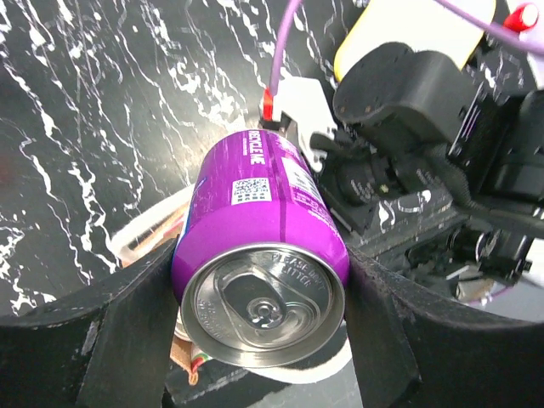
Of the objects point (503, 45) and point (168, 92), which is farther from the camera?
point (503, 45)

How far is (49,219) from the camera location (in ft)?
1.42

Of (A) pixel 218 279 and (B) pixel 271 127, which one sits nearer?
(A) pixel 218 279

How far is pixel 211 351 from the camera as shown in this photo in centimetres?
12.4

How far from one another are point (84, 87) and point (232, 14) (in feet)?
0.73

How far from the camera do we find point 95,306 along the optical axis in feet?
0.25

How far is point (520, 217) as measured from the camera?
0.18m

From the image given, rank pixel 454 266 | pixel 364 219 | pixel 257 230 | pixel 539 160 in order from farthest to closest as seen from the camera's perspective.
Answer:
pixel 454 266
pixel 364 219
pixel 539 160
pixel 257 230

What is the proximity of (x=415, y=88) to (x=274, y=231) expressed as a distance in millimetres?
125

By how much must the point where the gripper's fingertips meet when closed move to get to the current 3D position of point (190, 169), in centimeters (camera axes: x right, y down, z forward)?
(-10.2, -6.9, 31.2)

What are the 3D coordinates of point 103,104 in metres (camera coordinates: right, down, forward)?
(-0.216, -0.134, 0.438)

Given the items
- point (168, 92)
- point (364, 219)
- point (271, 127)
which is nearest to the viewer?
point (271, 127)

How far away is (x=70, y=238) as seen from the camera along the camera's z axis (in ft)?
1.43

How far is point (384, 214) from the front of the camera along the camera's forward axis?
0.52 metres

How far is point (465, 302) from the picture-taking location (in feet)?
1.78

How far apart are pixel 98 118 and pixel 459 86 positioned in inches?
16.46

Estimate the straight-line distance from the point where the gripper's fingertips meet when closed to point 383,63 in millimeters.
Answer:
136

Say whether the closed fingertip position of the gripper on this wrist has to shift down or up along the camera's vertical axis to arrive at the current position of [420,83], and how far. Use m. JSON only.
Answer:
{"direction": "up", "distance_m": 0.084}

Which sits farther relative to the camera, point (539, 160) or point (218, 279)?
point (539, 160)

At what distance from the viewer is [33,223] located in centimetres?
42.8

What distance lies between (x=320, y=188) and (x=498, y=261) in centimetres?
29.8

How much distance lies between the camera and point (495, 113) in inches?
8.23

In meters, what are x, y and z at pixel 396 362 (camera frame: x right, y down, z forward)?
(0.027, 0.032, 0.067)

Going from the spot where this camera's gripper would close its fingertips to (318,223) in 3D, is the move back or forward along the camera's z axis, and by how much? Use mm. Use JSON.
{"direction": "back", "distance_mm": 34}

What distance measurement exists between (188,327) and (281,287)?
38mm

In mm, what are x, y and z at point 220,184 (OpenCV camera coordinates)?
(-18, -8, 133)

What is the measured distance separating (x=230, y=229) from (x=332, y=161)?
8.16 inches
